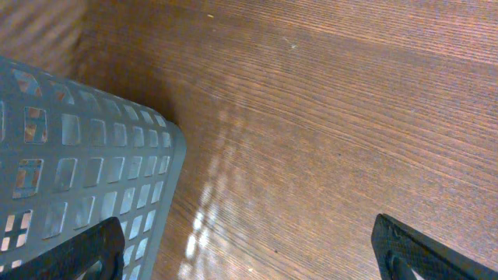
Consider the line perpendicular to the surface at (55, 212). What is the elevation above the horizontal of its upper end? 9°
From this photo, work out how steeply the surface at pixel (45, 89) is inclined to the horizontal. 82°
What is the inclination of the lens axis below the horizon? 65°
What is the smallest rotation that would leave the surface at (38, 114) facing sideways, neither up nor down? 10°
